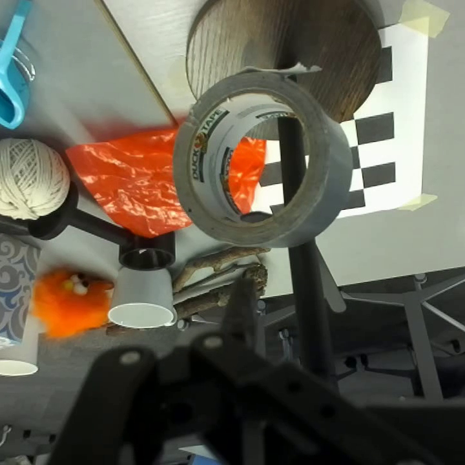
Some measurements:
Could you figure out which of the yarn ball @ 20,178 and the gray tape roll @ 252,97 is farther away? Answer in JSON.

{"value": "yarn ball"}

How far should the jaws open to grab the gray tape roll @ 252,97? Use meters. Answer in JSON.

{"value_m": 0.108}

